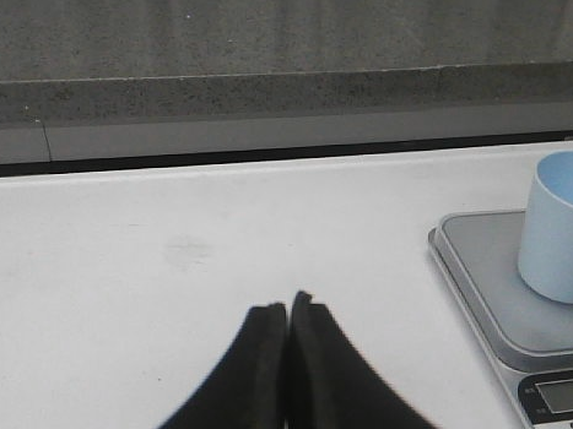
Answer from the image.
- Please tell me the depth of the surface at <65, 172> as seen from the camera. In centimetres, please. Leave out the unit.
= 59.1
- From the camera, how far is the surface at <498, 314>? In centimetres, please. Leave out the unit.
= 40.1
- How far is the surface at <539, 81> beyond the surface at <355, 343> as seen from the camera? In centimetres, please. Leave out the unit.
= 18.8
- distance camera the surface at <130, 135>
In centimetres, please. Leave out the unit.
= 57.8
